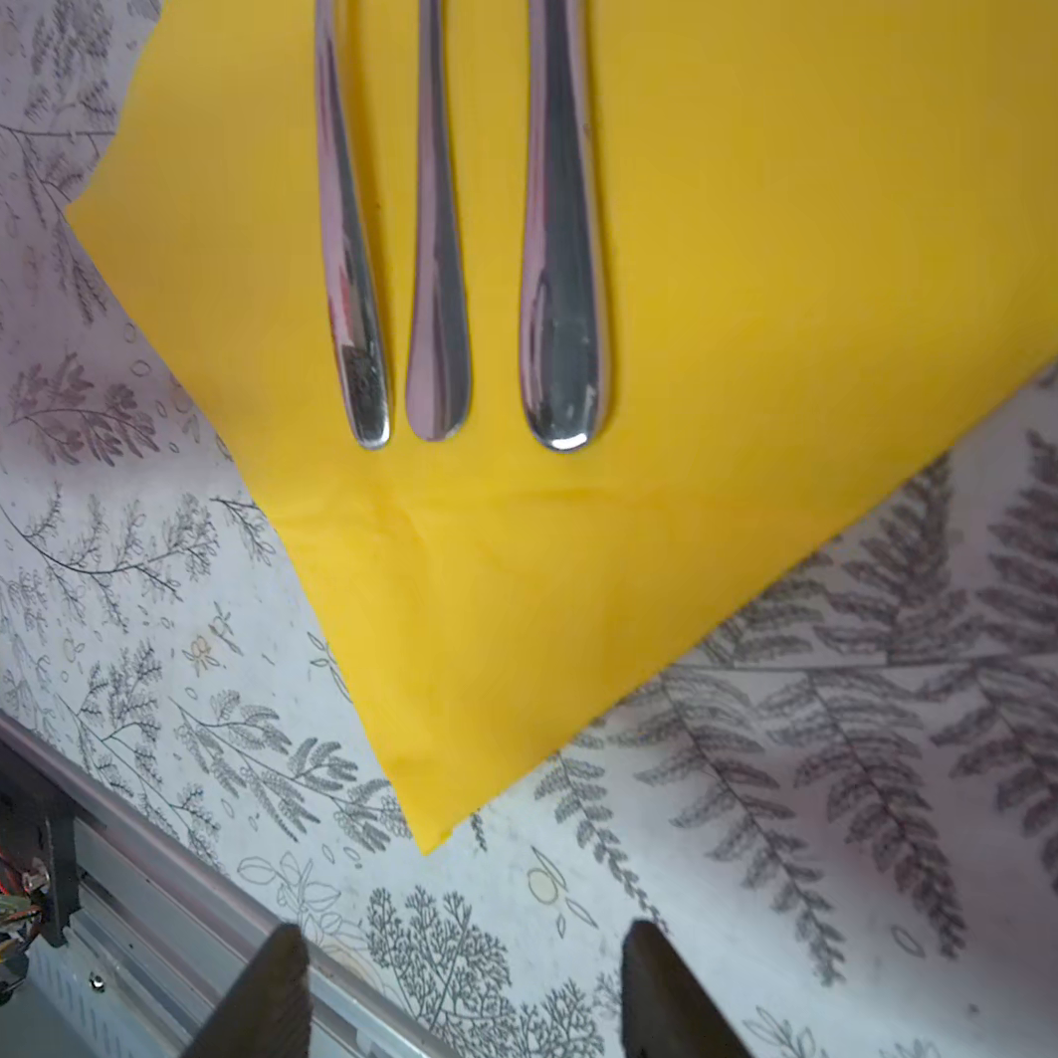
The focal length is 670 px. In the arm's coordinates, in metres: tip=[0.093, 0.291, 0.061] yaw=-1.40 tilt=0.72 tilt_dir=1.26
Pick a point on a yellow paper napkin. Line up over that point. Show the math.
Yellow paper napkin: pixel (891, 188)
Where the gripper would land: (614, 821)
Error right in the image ≈ 0.039 m
Error up in the image ≈ 0.099 m
Image right, in the arm's axes = (cos(yaw), sin(yaw)) = (cos(-1.40), sin(-1.40)) = (0.170, -0.985)
Image up, in the arm's axes = (-sin(yaw), cos(yaw)) = (0.985, 0.170)
Move = error right × image right + error up × image up = 0.039 × (0.170, -0.985) + 0.099 × (0.985, 0.170) = (0.104, -0.022) m
New position = tip + move = (0.093, 0.291) + (0.104, -0.022) = (0.197, 0.269) m
Length of the move = √(0.104² + (-0.022)²) = 0.106 m
Lined up already (within 0.02 m)? 0.106 ≥ 0.02, so no
